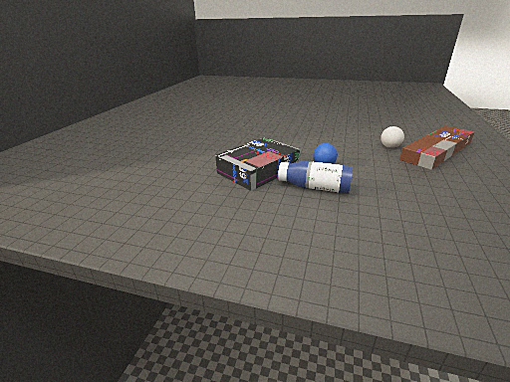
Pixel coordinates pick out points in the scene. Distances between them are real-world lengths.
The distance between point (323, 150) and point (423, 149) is 0.189 m.
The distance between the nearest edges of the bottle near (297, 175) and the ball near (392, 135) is 0.182 m.
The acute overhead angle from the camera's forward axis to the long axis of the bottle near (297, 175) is 71°.
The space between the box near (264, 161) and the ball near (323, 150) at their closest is 0.026 m.
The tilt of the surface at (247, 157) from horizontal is 0°.
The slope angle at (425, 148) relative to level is 1°.
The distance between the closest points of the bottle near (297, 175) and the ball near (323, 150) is 0.042 m.
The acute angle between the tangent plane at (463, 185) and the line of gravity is 90°.
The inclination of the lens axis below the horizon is 30°.
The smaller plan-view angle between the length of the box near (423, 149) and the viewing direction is 50°.
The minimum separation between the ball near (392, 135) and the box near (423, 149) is 0.022 m.
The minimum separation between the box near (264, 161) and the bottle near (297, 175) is 0.006 m.
